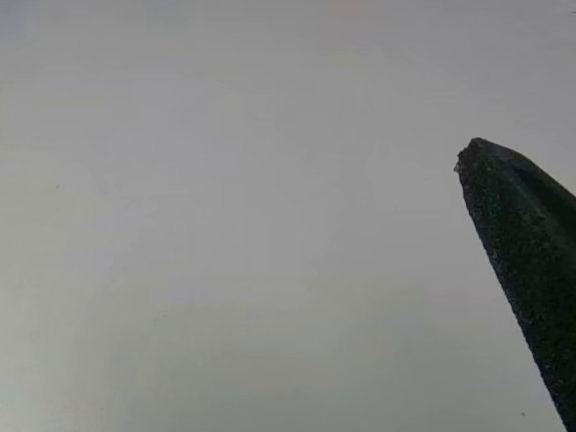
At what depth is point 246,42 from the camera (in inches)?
16.29

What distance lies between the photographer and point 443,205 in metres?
0.322

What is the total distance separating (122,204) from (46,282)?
0.055 m

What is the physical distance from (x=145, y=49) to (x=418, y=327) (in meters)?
0.240

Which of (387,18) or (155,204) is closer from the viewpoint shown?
(155,204)

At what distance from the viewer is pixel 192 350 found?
0.813 feet

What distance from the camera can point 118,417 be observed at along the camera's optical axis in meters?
0.224

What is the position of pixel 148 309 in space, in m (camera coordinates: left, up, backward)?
(0.056, -0.038, -0.258)

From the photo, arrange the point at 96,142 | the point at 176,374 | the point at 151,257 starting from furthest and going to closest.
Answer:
the point at 96,142
the point at 151,257
the point at 176,374

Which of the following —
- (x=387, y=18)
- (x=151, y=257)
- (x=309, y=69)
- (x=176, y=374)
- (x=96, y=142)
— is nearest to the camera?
(x=176, y=374)

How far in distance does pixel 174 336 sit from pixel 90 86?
7.11 inches

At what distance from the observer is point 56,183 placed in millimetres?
303

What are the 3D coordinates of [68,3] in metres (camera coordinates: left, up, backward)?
(0.155, 0.151, -0.434)

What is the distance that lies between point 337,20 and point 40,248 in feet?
0.876

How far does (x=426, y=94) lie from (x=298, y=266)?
0.157m

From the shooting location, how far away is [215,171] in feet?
1.057

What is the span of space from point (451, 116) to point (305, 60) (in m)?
0.093

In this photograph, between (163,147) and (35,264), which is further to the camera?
(163,147)

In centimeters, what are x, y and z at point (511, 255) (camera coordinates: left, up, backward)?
(-3.6, -0.6, -11.5)

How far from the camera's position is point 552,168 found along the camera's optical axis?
35.1 centimetres

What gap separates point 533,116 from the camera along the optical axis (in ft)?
1.255

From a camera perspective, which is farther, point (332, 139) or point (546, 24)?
point (546, 24)

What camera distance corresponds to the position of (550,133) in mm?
371
